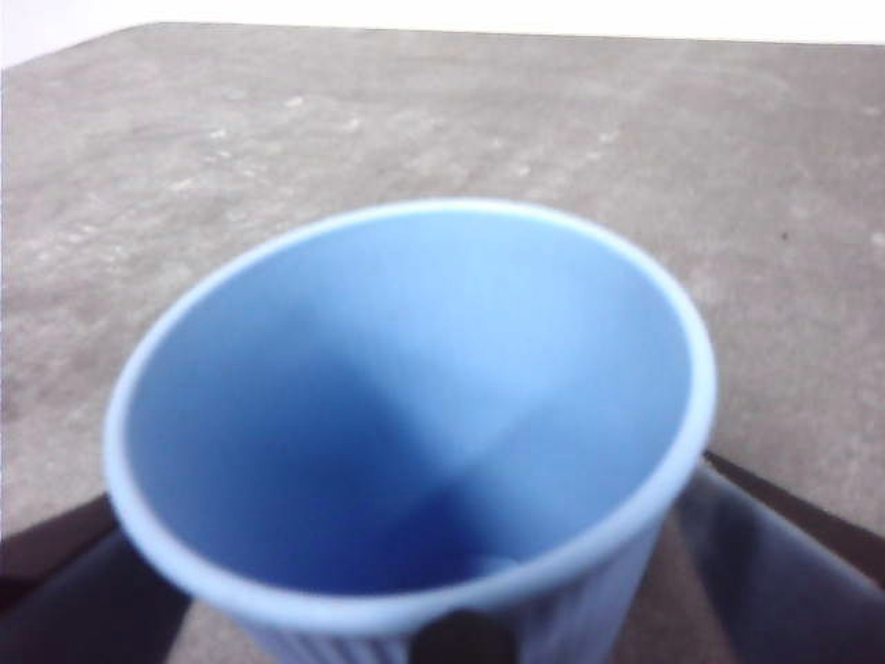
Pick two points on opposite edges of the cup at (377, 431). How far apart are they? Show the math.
Real size ≈ 7.8 cm
Edge pixels: (122, 528), (694, 311)
Size in pixels = √((694 − 122)² + (528 − 311)²) = 612 px
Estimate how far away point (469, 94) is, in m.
0.478
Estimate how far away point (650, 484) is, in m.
0.068
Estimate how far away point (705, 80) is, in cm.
44.6
